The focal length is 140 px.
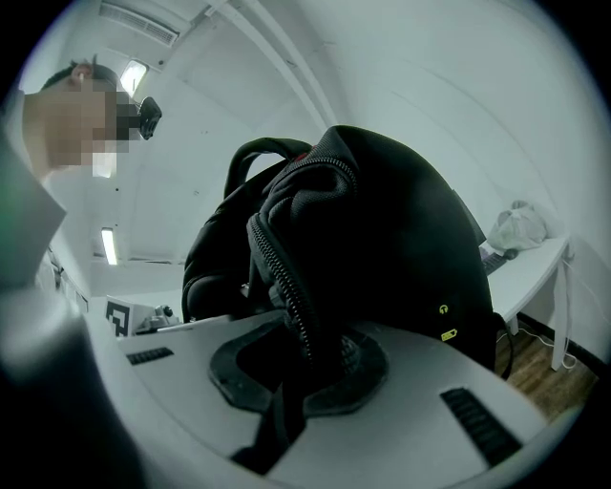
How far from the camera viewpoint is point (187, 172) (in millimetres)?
1704

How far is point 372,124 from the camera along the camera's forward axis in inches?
50.89

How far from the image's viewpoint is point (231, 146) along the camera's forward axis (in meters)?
1.762

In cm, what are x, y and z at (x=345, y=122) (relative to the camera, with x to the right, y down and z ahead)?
(59.2, -180.6, 177.8)

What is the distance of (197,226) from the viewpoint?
2.769 meters

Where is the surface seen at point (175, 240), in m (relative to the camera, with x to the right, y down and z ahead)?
(-3.067, -0.041, 2.701)

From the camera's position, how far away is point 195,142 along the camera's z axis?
1.414 m

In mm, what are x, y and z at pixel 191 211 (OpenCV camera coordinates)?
(-2239, -595, 2356)

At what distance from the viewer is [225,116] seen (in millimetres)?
1347

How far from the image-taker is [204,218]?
2688 millimetres

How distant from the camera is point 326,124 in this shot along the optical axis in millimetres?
1588

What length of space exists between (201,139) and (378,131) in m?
2.221

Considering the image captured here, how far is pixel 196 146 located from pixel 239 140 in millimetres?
614

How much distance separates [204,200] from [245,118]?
63.66 inches

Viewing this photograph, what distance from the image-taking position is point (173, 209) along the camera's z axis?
2.072 meters

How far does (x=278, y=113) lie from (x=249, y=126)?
17.49 inches
